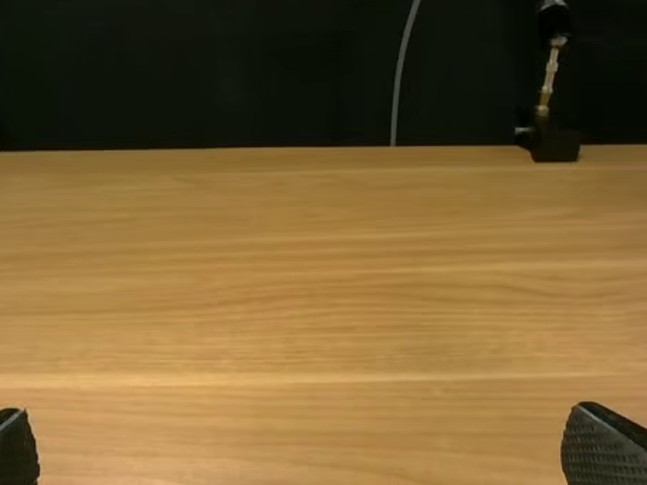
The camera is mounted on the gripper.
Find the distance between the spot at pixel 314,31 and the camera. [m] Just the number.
0.625
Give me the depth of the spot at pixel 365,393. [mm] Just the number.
302
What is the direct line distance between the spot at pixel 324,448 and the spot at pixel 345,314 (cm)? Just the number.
10.7
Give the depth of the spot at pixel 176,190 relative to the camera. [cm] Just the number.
51.3
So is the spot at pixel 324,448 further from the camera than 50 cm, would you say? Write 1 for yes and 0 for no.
0
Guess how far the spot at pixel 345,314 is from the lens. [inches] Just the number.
14.2
